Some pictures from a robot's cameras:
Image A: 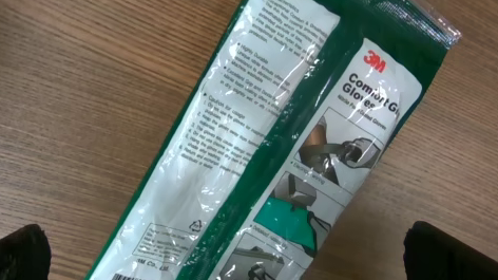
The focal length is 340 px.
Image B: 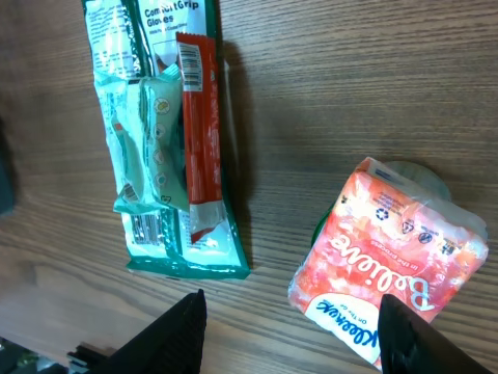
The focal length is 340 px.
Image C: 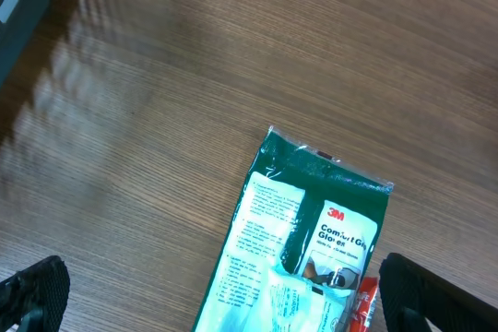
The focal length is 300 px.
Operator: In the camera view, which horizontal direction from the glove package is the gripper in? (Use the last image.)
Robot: Left.
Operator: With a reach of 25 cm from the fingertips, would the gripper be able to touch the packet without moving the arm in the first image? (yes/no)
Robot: Yes.
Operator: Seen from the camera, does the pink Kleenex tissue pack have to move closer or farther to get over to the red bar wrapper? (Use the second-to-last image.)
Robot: Farther.
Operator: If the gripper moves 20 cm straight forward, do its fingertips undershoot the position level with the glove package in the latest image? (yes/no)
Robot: No.
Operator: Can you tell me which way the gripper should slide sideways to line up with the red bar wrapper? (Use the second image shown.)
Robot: Left.
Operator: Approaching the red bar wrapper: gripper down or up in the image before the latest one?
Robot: Up.
